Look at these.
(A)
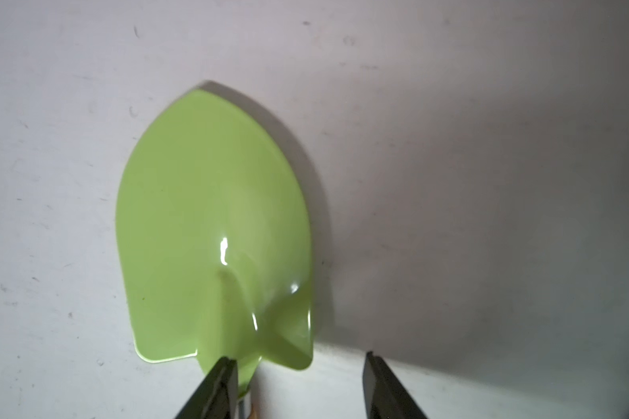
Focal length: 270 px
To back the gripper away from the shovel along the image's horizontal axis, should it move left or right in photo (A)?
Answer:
Right.
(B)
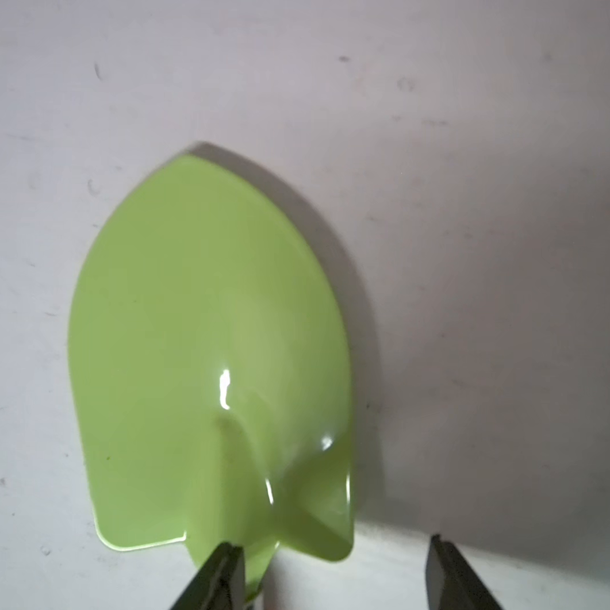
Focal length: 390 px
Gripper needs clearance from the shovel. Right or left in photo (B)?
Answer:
Right.
